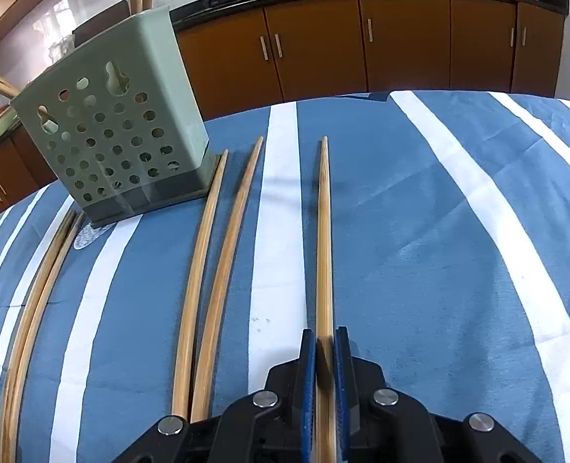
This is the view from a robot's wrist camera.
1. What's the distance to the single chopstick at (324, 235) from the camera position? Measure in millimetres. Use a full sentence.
The single chopstick at (324, 235) sits 169 mm from the camera.
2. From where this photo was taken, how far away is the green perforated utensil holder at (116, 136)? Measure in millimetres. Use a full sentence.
The green perforated utensil holder at (116, 136) lies at roughly 188 mm from the camera.
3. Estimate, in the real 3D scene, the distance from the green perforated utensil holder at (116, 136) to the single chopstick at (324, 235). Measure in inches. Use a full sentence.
The green perforated utensil holder at (116, 136) and the single chopstick at (324, 235) sit about 6.3 in from each other.
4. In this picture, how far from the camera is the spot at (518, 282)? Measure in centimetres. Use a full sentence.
Relative to the camera, the spot at (518, 282) sits at a depth of 12.0 cm.
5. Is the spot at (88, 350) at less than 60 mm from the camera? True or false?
False
